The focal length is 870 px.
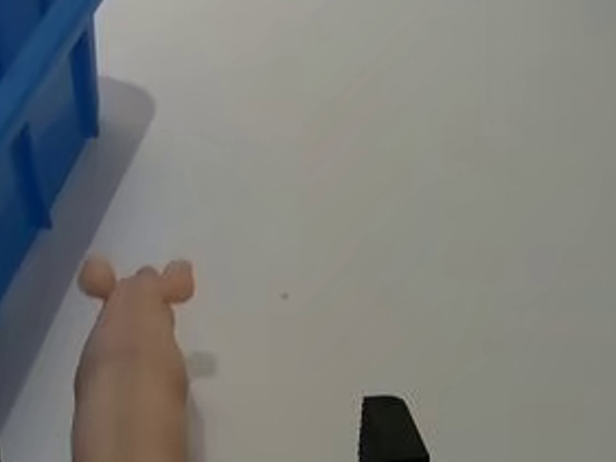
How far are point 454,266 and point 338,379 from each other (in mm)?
62

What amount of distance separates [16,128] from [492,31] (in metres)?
0.230

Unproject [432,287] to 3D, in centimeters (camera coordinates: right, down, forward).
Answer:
(4.0, 1.9, 29.5)

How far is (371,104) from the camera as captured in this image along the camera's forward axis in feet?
1.145

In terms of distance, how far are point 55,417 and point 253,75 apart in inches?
6.57

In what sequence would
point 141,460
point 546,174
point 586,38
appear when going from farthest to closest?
point 586,38 > point 546,174 > point 141,460

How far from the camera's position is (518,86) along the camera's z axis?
365 mm

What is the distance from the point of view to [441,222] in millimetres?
314

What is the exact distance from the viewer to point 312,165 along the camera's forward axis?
323 mm

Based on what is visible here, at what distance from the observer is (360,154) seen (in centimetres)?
33.1

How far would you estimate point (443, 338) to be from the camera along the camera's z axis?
11.13 inches

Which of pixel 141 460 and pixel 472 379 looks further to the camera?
pixel 472 379

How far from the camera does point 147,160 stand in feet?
1.030

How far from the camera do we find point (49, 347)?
0.258 metres

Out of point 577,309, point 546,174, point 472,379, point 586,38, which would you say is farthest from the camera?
point 586,38

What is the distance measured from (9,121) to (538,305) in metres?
0.178

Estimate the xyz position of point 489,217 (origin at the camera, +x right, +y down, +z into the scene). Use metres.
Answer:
(0.062, -0.005, 0.318)

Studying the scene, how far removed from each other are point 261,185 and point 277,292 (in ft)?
0.156

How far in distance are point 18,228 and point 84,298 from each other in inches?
1.22

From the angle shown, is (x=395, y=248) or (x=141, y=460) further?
(x=395, y=248)

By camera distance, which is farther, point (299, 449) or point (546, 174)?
point (546, 174)

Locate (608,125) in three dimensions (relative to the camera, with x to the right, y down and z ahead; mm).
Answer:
(113, -41, 356)

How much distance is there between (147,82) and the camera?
34.1cm
